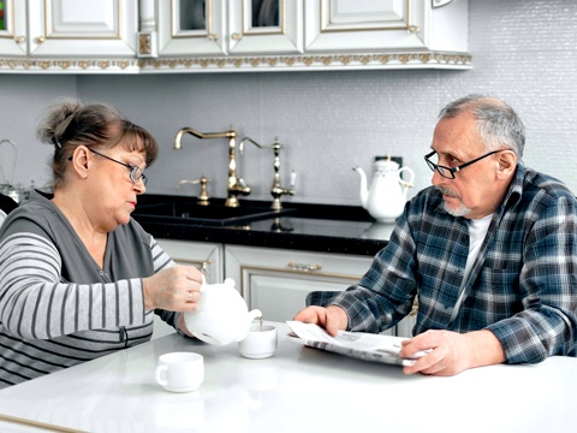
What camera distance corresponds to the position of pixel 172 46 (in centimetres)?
357

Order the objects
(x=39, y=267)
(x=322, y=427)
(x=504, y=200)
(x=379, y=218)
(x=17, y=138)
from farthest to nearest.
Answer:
(x=17, y=138) > (x=379, y=218) > (x=504, y=200) > (x=39, y=267) > (x=322, y=427)

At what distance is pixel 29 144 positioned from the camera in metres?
4.15

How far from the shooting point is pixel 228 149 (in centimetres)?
388

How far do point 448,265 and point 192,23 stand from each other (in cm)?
172

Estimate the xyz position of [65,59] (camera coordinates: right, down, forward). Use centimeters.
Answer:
(-83, -59, 365)

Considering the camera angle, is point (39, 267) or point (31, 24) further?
point (31, 24)

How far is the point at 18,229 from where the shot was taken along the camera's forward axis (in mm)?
1848

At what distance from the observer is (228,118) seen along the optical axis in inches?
153

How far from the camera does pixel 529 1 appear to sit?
3.22 m

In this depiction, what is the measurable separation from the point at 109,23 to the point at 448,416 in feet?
8.31

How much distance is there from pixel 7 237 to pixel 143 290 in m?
0.32

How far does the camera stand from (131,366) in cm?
176

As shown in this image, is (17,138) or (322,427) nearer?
(322,427)

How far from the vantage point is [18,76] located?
406 cm

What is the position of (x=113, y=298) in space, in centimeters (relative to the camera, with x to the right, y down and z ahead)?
(-31, 14, 170)

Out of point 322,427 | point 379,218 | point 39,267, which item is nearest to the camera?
point 322,427

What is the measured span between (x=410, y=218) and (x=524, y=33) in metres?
1.22

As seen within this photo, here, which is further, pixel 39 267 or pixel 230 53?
pixel 230 53

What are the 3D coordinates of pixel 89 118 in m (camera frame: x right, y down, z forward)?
(-0.41, -0.20, 2.00)

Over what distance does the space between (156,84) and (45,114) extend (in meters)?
2.03

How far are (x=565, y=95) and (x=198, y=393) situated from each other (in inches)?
80.2

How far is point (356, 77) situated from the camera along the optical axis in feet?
11.7
